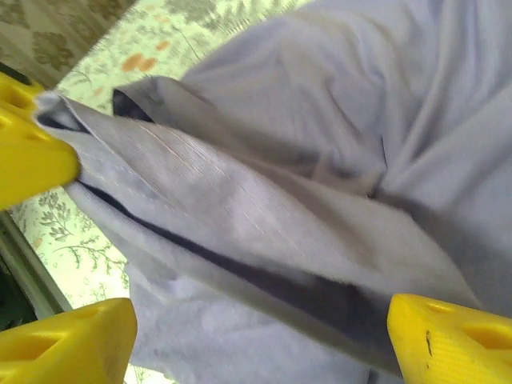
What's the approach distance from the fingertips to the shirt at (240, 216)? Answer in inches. 1.2 inches
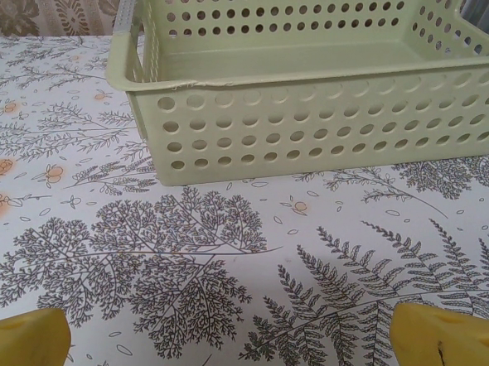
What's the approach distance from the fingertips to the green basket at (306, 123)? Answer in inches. 4.8 inches
